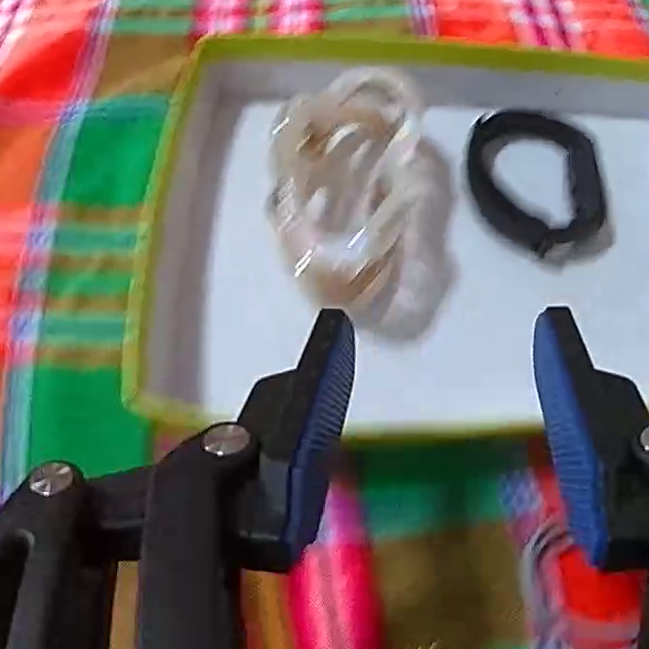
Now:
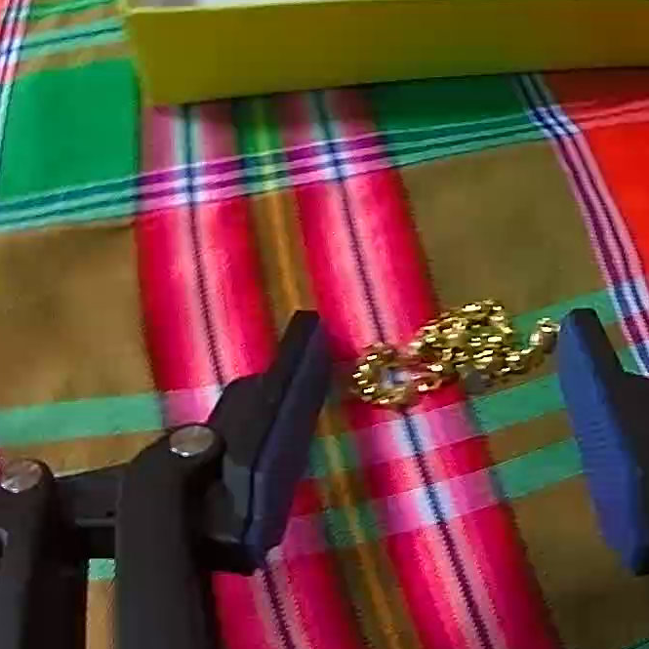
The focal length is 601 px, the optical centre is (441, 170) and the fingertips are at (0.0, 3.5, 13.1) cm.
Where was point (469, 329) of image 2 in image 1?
out of view
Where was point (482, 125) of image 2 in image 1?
[456, 499]
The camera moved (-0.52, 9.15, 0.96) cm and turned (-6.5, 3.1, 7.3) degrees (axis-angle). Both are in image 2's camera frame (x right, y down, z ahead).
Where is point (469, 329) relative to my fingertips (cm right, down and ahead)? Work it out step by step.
Same point in image 1: out of view, so can't triangulate
Depth by eye: about 13.2 cm
Right of the camera = (x - centre x) * depth / focal length = (469 - 441) * 13.2 / 601 = 0.6 cm
Down from the camera = (y - centre y) * depth / focal length = (329 - 170) * 13.2 / 601 = 3.5 cm
From the fingertips = (right, down, depth) - fingertips = (0.6, 3.5, 13.2) - (0.0, 3.5, 13.1) = (0.6, 0.0, 0.1) cm
Between the fingers? yes
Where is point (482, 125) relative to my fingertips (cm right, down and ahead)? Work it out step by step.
Same point in image 1: (456, 499)
Lens distortion: too large to triangulate
Depth by eye: about 16.3 cm
Right of the camera = (x - centre x) * depth / focal length = (482 - 441) * 16.3 / 601 = 1.1 cm
Down from the camera = (y - centre y) * depth / focal length = (125 - 170) * 16.3 / 601 = -1.2 cm
From the fingertips = (right, down, depth) - fingertips = (1.1, -1.2, 16.3) - (0.0, 3.5, 13.1) = (1.1, -4.7, 3.2) cm
Between the fingers? no
